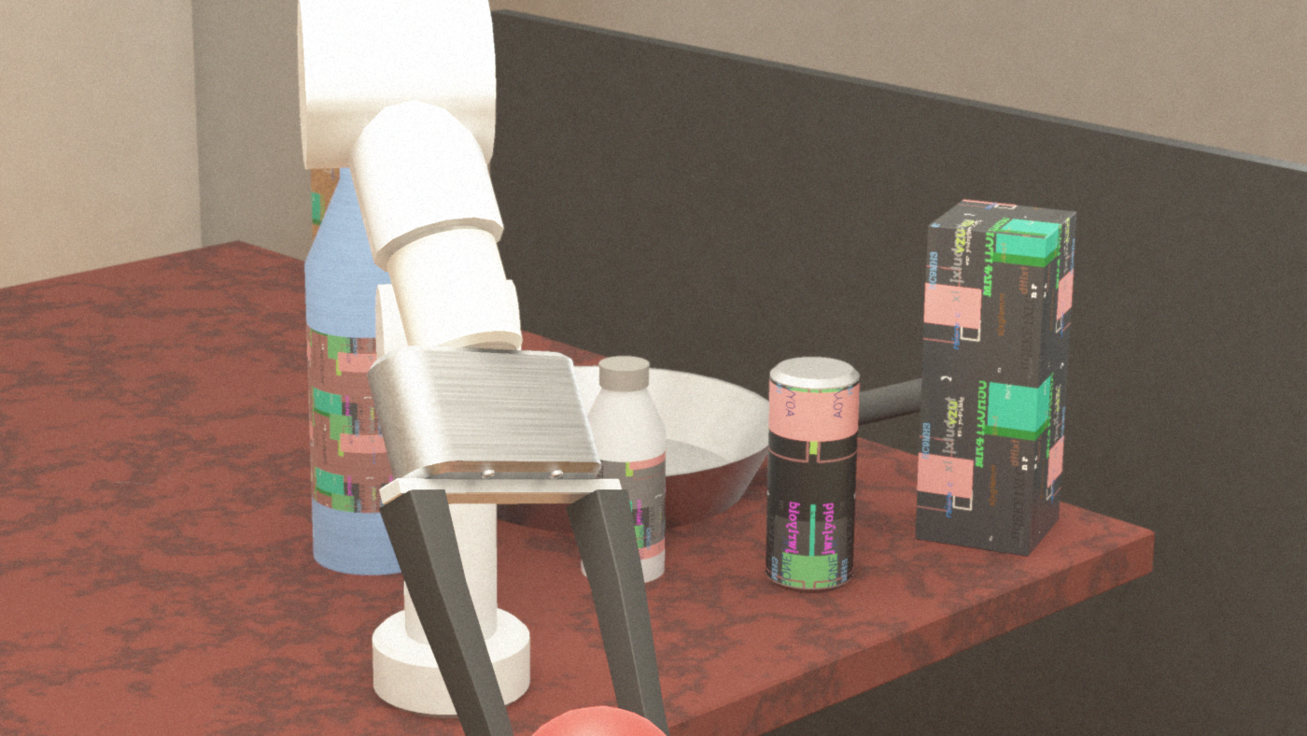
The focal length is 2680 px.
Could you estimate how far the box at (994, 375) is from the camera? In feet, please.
5.4 ft.
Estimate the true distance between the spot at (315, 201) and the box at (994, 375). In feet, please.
11.7 ft.
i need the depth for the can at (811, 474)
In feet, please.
5.2 ft.
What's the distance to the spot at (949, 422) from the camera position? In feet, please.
5.4 ft.
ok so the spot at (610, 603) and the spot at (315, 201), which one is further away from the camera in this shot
The spot at (315, 201).
